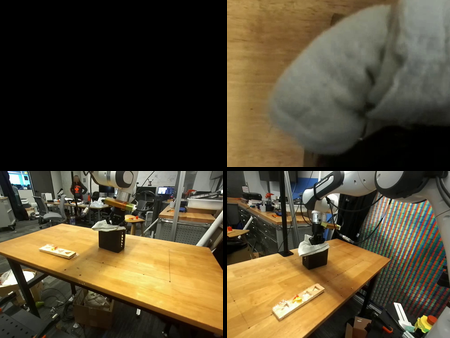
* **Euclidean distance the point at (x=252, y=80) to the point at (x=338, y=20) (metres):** 0.073
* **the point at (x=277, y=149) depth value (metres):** 0.250
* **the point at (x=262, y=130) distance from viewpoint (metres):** 0.246
